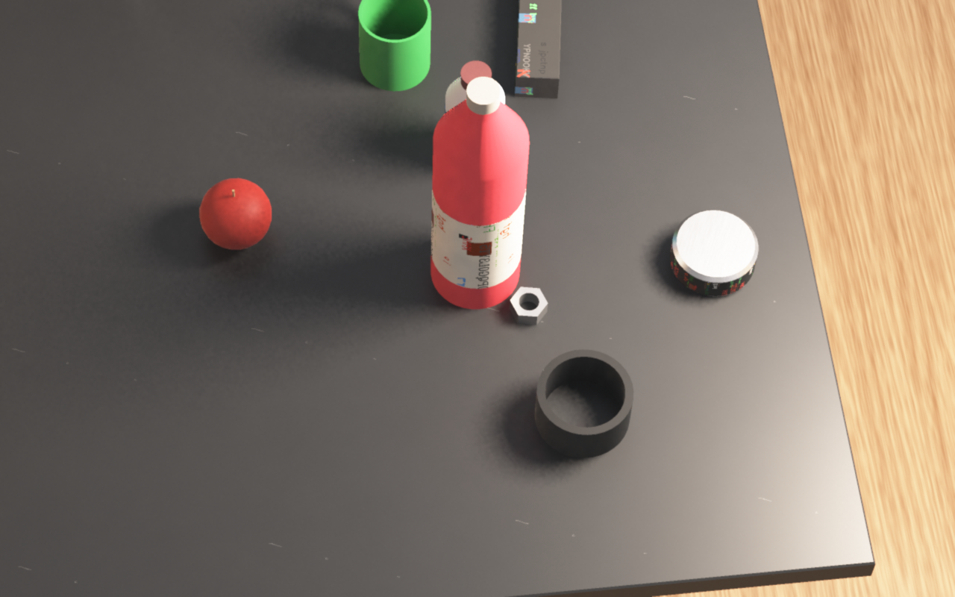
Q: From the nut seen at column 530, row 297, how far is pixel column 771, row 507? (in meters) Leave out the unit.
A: 0.32
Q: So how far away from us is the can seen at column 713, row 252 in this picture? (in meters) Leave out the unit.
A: 2.54
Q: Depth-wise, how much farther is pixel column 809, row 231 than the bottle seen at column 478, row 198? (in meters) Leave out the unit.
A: 1.15
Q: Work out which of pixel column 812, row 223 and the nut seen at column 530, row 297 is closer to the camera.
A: nut seen at column 530, row 297
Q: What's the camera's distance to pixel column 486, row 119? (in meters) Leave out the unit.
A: 2.31
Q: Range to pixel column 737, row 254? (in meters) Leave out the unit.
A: 2.54
